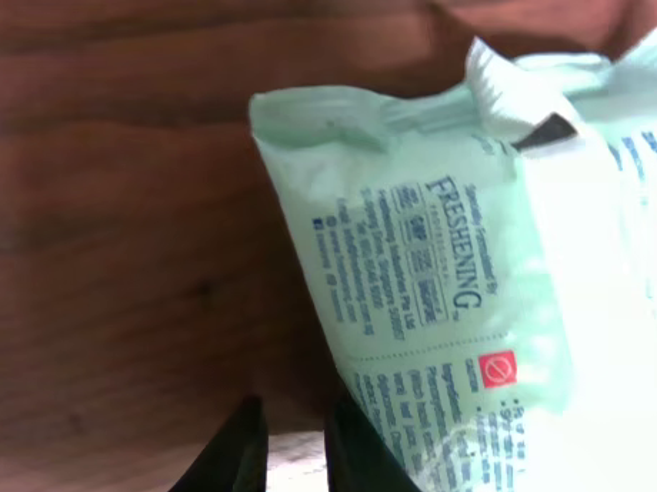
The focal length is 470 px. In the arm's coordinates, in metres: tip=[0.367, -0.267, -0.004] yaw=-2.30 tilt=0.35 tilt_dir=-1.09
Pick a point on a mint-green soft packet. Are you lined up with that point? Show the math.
Mint-green soft packet: pixel (496, 201)
Spot straight below the gripper: (286, 416)
Offset right in the image ≈ 0.032 m
Offset up in the image ≈ 0.046 m
Image right, in the arm's axes = (cos(yaw), sin(yaw)) = (cos(-2.30), sin(-2.30)) = (-0.666, -0.746)
Image up, in the arm's axes = (-sin(yaw), cos(yaw)) = (0.746, -0.666)
Move = offset right × image right + offset up × image up = 0.032 × (-0.666, -0.746) + 0.046 × (0.746, -0.666) = (0.013, -0.055) m
Target = tip + move = (0.367, -0.267) + (0.013, -0.055) = (0.380, -0.322) m
Length of the move = √(0.013² + (-0.055)²) = 0.057 m
Lined up (within 0.02 m)? 0.057 ≥ 0.02, so no
